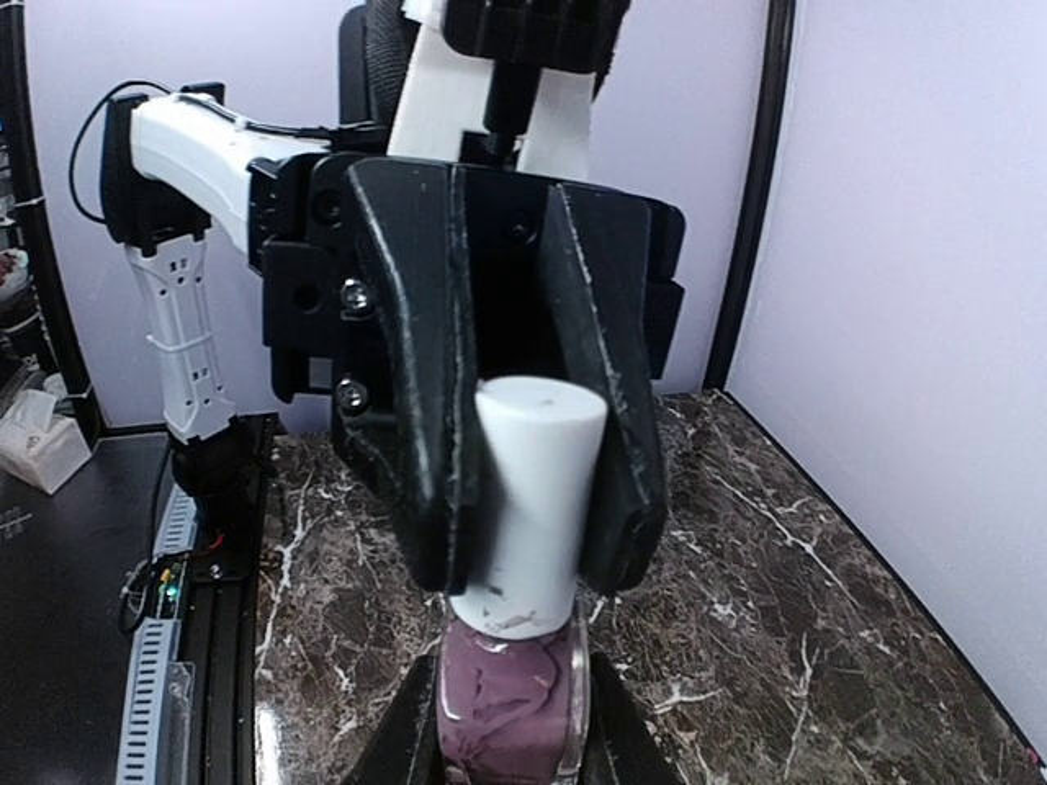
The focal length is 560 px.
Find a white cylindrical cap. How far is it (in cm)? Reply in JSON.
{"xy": [543, 424], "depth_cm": 6.1}
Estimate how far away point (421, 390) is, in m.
0.068
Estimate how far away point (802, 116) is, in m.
0.663
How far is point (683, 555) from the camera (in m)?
0.588
